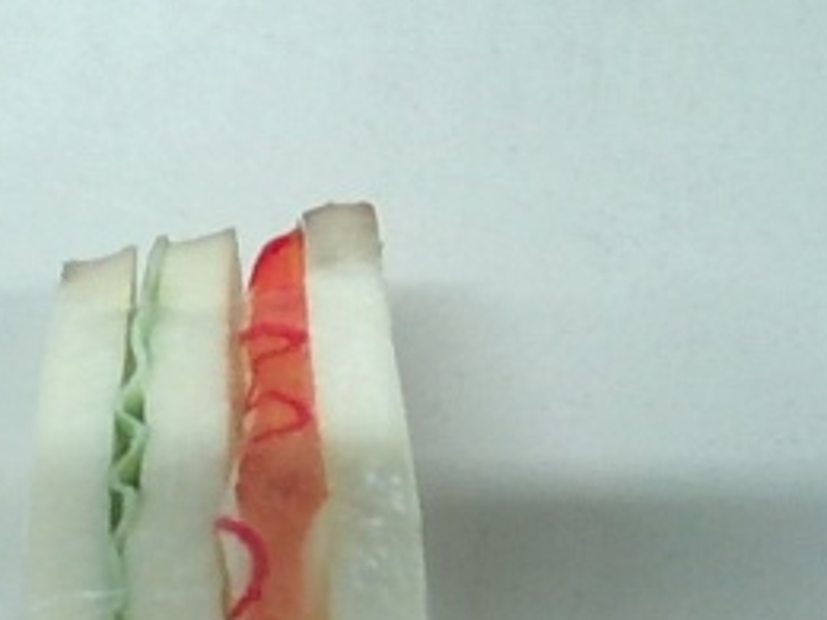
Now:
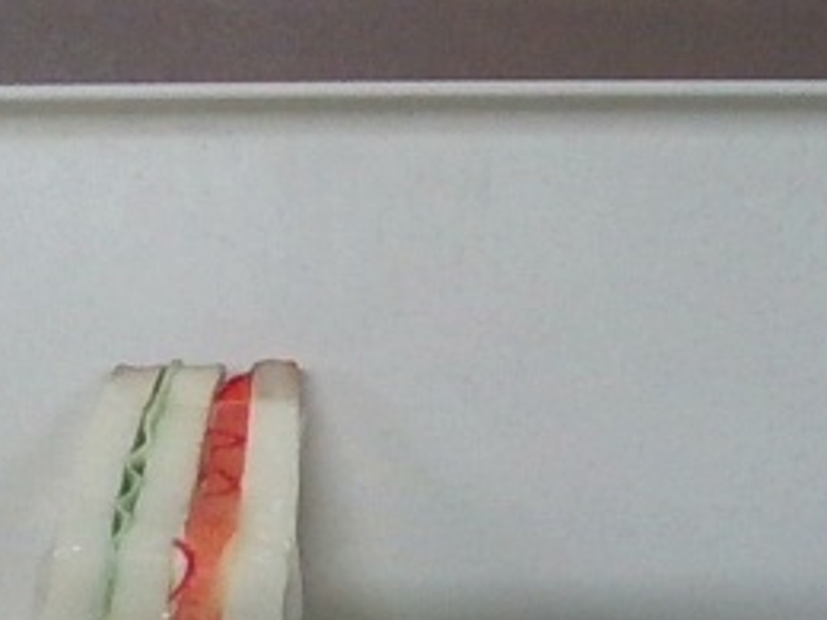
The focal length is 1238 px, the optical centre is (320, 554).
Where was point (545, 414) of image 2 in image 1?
[695, 284]
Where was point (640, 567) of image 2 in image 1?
[803, 481]
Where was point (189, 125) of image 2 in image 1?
out of view
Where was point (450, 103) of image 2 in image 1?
out of view
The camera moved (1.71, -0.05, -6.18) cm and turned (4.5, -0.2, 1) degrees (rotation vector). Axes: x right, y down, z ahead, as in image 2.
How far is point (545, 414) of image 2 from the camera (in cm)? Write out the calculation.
Match in image 1: (695, 284)
Lens distortion: small
Without the rotation = (695, 284) rotated by (-4.5, 0.2, -1) degrees = (691, 378)
Shift in x = 691 - 545 = 146 px
Pixels from centre = 691 - 320 = 371 px
Depth = (focal length * move right - pixels from centre * move ahead) / shift = (1238 * 1.71 - 371 * (-6.18)) / 146 = (2116.98 - (-2292.78)) / 146 = 4409.76 / 146 = 30.2 cm
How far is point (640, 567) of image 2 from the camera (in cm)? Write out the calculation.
Match in image 1: (803, 481)
Lens distortion: small
Without the rotation = (803, 481) rotated by (-4.5, 0.2, -1) degrees = (807, 570)
Shift in x = 807 - 640 = 167 px
Pixels from centre = 807 - 320 = 487 px
Depth = (focal length * move right - pixels from centre * move ahead) / shift = (1238 * 1.71 - 487 * (-6.18)) / 167 = (2116.98 - (-3009.66)) / 167 = 5126.64 / 167 = 30.7 cm
